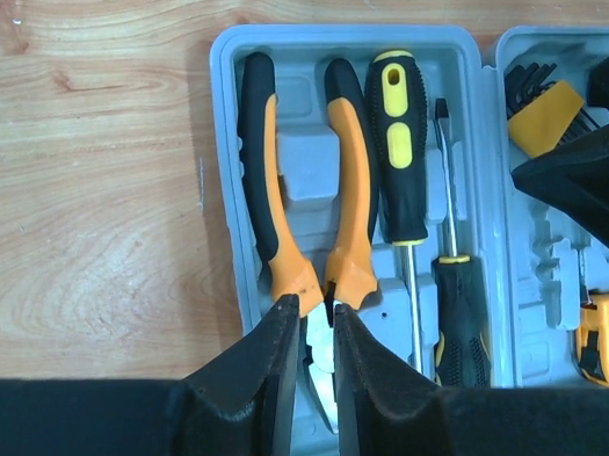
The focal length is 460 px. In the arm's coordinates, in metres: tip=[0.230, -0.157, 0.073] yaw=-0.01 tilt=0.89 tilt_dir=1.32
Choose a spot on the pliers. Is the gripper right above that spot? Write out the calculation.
Pliers: pixel (349, 283)
Spot straight below the gripper: (291, 297)
Gap right in the picture ≈ 0.025 m
Gap up in the picture ≈ 0.005 m
Picture right, in the arm's axes = (cos(yaw), sin(yaw)) = (cos(-0.01), sin(-0.01)) = (1.000, -0.010)
Picture up, in the arm's axes = (-sin(yaw), cos(yaw)) = (0.010, 1.000)
Move = gap right * picture right + gap up * picture up = 0.025 * (1.000, -0.010) + 0.005 * (0.010, 1.000) = (0.025, 0.005) m
Goal = tip + move = (0.230, -0.157) + (0.025, 0.005) = (0.255, -0.152) m
Distance to move = sqrt(0.025^2 + 0.005^2) = 0.025 m
Lined up (within 0.02 m)? 0.025 >= 0.02, so no
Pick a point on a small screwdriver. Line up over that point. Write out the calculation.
Small screwdriver: pixel (463, 362)
Spot straight below the gripper: (291, 297)
Gap right in the picture ≈ 0.081 m
Gap up in the picture ≈ -0.031 m
Picture right, in the arm's axes = (cos(yaw), sin(yaw)) = (cos(-0.01), sin(-0.01)) = (1.000, -0.010)
Picture up, in the arm's axes = (-sin(yaw), cos(yaw)) = (0.010, 1.000)
Move = gap right * picture right + gap up * picture up = 0.081 * (1.000, -0.010) + (-0.031) * (0.010, 1.000) = (0.081, -0.032) m
Goal = tip + move = (0.230, -0.157) + (0.081, -0.032) = (0.311, -0.189) m
Distance to move = sqrt(0.081^2 + (-0.032)^2) = 0.087 m
Lined up already (within 0.02 m)? 0.087 >= 0.02, so no
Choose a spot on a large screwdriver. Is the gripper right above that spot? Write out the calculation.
Large screwdriver: pixel (396, 92)
Spot straight below the gripper: (291, 297)
Gap right in the picture ≈ 0.042 m
Gap up in the picture ≈ 0.086 m
Picture right, in the arm's axes = (cos(yaw), sin(yaw)) = (cos(-0.01), sin(-0.01)) = (1.000, -0.010)
Picture up, in the arm's axes = (-sin(yaw), cos(yaw)) = (0.010, 1.000)
Move = gap right * picture right + gap up * picture up = 0.042 * (1.000, -0.010) + 0.086 * (0.010, 1.000) = (0.043, 0.086) m
Goal = tip + move = (0.230, -0.157) + (0.043, 0.086) = (0.273, -0.071) m
Distance to move = sqrt(0.043^2 + 0.086^2) = 0.096 m
Lined up (within 0.02 m)? 0.096 >= 0.02, so no
